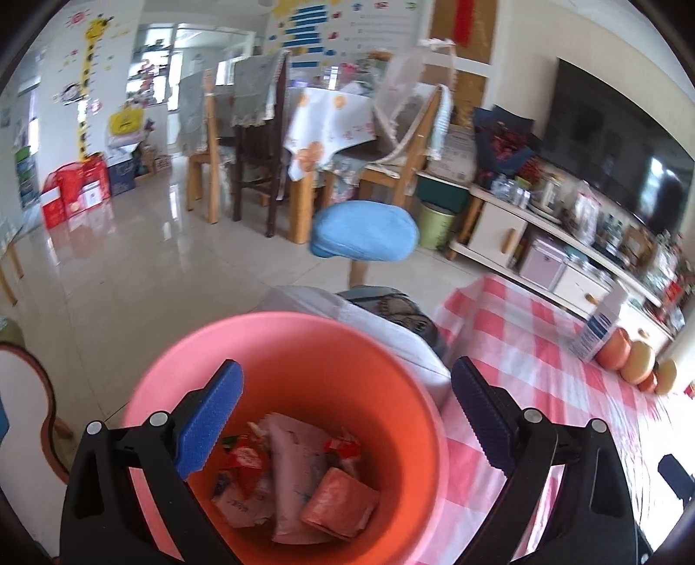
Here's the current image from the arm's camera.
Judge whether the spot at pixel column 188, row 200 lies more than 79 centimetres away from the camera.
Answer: Yes
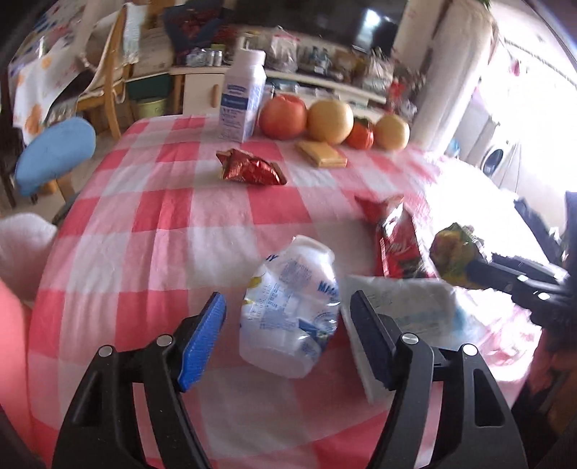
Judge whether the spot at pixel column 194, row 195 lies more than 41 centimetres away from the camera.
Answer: No
